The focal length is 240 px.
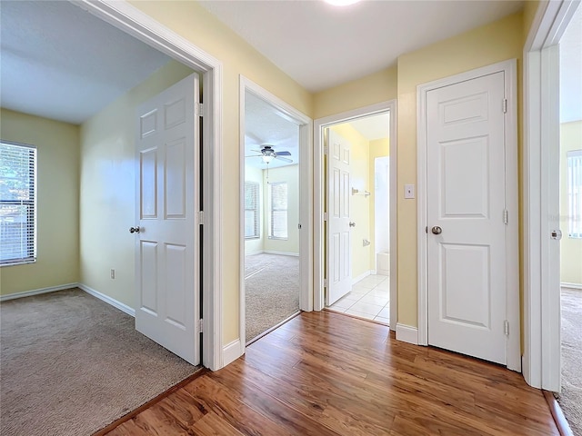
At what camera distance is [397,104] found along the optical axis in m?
2.12

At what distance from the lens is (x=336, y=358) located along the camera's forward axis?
1819 mm

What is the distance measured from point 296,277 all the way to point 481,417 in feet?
10.6

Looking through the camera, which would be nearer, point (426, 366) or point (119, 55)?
point (426, 366)

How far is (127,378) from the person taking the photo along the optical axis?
1597mm

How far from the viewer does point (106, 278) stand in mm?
3057

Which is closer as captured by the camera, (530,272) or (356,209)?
(530,272)

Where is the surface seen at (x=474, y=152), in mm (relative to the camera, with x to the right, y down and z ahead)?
(1363, -490, 1790)

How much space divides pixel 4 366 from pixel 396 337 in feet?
9.85

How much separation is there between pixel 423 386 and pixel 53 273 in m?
4.75

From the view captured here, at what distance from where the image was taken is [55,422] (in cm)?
125

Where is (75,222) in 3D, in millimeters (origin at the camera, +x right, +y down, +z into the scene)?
(-3297, 63, 3689)

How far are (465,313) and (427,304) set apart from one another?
248 mm

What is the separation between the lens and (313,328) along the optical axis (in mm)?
2316

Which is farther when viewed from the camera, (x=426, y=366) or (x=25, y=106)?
(x=25, y=106)

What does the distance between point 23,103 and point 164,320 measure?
133 inches

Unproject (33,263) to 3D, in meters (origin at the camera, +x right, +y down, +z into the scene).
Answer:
(-3.60, 0.64, 3.36)

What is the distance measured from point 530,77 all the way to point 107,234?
4.20 m

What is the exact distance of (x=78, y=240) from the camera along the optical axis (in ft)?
12.1

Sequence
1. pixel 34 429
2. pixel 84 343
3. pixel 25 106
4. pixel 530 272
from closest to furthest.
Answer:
pixel 34 429
pixel 530 272
pixel 84 343
pixel 25 106

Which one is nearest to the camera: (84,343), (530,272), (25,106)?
(530,272)

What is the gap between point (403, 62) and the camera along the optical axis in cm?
207

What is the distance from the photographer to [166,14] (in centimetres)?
141
